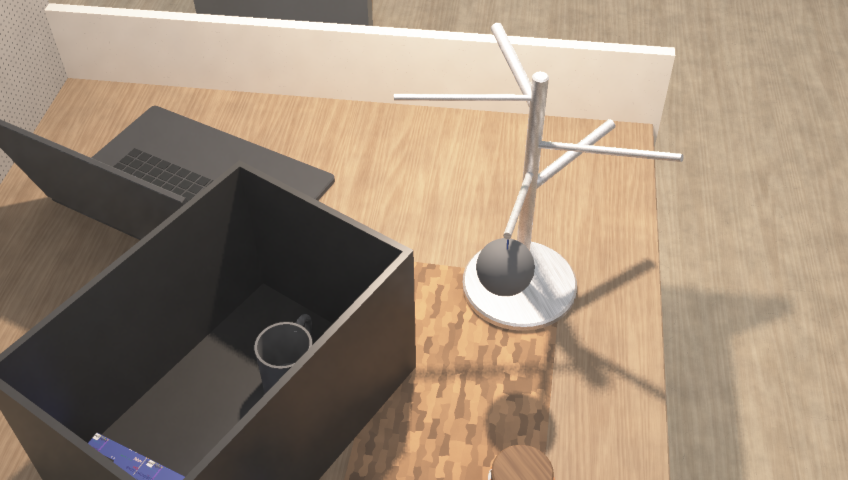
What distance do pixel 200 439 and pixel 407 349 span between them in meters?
0.27

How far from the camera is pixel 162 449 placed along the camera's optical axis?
1127mm

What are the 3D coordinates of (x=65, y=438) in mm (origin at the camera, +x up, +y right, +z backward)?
(-186, -336, -891)

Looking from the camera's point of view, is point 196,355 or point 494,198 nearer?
point 196,355

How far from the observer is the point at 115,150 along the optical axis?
148.0cm

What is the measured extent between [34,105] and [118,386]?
0.61m

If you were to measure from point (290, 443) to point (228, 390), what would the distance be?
0.707 feet

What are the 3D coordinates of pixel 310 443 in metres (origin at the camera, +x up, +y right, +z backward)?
(-0.223, -0.124, -1.039)

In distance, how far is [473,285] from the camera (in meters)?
1.28

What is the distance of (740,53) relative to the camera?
2890 mm

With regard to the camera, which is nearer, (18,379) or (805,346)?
(18,379)

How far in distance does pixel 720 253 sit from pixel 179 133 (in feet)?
4.60

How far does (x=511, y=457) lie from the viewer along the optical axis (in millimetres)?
1006

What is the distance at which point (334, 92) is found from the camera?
157.3cm

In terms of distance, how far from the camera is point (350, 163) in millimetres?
1473

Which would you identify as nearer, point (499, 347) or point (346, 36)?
point (499, 347)

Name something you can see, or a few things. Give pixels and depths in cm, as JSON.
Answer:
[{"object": "ball", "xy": [505, 267], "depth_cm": 104.7}]

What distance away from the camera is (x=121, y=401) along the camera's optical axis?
114.7 centimetres
